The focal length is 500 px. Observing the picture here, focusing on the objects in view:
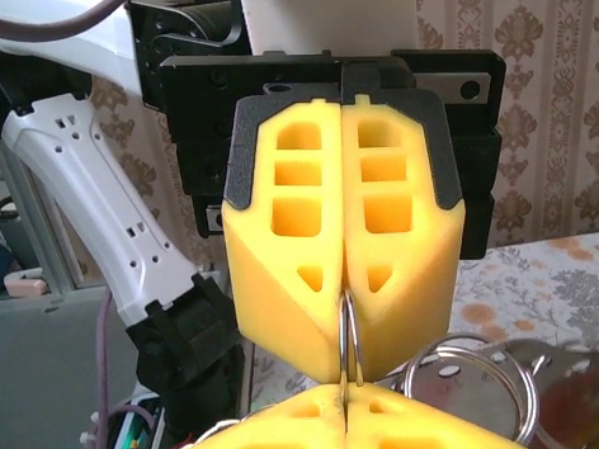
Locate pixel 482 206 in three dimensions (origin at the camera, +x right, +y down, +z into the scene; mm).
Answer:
(60, -6, 157)

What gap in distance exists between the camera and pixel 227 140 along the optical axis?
0.151 meters

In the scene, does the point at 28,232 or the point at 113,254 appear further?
the point at 28,232

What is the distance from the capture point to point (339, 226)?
98 millimetres

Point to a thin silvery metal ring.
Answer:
(349,340)

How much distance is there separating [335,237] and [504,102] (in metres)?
0.690

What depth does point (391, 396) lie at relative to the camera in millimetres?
82

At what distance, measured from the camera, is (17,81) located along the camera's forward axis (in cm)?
39.3

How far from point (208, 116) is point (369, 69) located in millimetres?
49

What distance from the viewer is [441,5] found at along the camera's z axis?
0.638 metres

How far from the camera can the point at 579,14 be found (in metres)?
0.645

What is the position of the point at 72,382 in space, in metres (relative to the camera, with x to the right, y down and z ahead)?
(-0.258, 0.180, 0.586)

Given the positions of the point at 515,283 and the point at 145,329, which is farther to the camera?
the point at 515,283

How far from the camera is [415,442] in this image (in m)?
0.070

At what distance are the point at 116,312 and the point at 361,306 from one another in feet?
2.241

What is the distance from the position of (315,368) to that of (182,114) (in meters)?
0.088

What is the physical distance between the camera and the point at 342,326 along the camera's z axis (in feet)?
0.280

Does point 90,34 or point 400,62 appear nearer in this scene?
point 400,62
